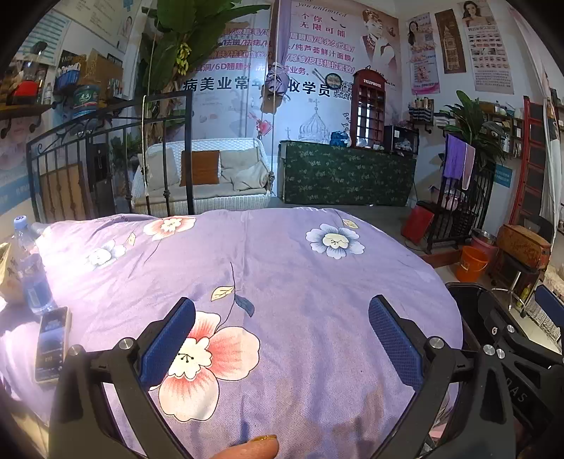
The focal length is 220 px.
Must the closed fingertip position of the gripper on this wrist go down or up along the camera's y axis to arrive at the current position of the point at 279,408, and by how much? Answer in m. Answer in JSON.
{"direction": "down", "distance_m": 0.134}

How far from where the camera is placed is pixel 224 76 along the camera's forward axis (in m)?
2.093

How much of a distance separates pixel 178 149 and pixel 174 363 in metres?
2.030

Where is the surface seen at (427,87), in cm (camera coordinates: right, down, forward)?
(206.6, -215.2, 200.0)

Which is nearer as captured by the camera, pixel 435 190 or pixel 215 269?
pixel 215 269

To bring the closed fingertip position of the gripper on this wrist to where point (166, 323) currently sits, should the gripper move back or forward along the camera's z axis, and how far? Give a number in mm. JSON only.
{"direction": "back", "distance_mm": 50}

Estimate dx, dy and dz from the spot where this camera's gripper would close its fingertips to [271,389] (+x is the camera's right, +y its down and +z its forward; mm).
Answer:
(-12, 123, 55)

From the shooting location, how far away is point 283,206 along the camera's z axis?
8.116 feet

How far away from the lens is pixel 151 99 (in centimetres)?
71.9

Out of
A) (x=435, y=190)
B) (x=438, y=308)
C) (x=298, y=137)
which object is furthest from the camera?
(x=298, y=137)

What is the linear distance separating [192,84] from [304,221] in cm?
265.3

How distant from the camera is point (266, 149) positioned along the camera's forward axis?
2.624 meters

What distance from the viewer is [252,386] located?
0.616 ft

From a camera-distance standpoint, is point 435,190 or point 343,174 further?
point 343,174

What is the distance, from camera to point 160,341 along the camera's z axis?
7.0cm

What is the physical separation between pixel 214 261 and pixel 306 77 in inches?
113.54

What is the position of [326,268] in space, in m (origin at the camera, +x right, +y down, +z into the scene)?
(0.088, 0.061, 0.429)

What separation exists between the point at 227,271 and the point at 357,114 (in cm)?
301.7

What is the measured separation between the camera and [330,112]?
2542mm

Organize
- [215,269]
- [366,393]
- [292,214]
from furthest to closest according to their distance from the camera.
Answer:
[292,214] > [215,269] > [366,393]

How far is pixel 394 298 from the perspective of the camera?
0.321 metres

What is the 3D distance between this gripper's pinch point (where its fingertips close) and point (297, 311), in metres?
0.191

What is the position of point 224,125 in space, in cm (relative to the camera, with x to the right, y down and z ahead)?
(-73.0, -140.1, 238.2)

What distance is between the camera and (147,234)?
0.501 meters

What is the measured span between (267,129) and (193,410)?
2.829 metres

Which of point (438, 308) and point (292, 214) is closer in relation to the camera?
point (438, 308)

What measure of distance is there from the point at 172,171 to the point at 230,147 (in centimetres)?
58.7
